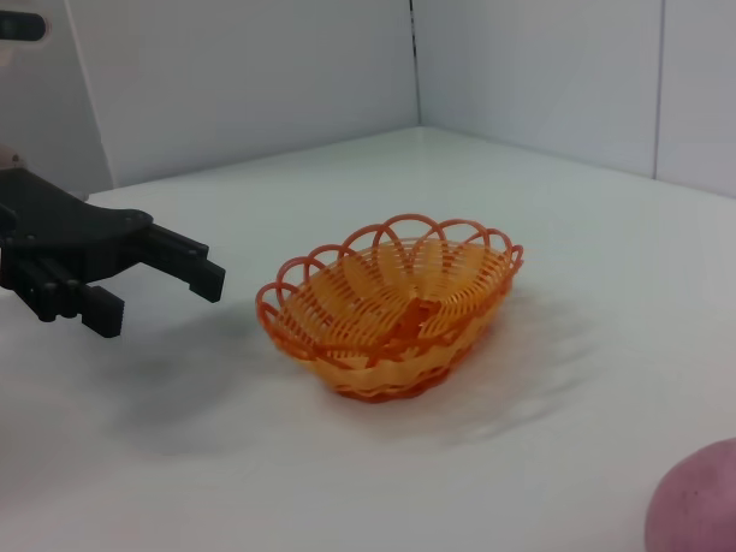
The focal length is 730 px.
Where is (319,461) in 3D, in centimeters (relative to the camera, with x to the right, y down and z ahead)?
(-2.2, 8.2, 32.4)

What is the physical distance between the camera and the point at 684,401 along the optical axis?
0.335 m

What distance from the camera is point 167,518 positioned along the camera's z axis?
11.80 inches

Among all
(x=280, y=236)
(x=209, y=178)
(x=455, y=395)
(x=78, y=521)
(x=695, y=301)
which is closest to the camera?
(x=78, y=521)

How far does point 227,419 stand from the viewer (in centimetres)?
36.4

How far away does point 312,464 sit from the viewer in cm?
32.2

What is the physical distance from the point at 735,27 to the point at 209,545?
0.510 metres

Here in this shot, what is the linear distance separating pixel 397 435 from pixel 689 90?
0.421 metres

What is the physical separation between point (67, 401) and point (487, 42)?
1.991ft

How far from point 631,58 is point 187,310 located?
435mm

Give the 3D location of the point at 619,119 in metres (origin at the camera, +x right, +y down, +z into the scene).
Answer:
(0.231, -0.143, 0.670)

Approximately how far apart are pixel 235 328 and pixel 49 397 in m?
0.111

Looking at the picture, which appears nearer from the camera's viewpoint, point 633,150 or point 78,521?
point 78,521

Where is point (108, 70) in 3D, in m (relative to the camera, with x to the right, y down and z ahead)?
(-0.281, -0.224, 0.804)

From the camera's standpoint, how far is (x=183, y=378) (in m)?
0.408

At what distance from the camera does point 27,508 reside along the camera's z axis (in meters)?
0.317

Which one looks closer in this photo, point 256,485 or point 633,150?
point 256,485

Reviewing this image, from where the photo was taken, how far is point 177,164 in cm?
86.5

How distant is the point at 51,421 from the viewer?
1.250 feet

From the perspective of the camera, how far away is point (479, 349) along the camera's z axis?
40.0 centimetres

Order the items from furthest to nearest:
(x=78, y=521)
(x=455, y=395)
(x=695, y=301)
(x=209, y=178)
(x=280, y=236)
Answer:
(x=209, y=178), (x=280, y=236), (x=695, y=301), (x=455, y=395), (x=78, y=521)

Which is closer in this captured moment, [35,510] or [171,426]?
[35,510]

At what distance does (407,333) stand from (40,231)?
19.4cm
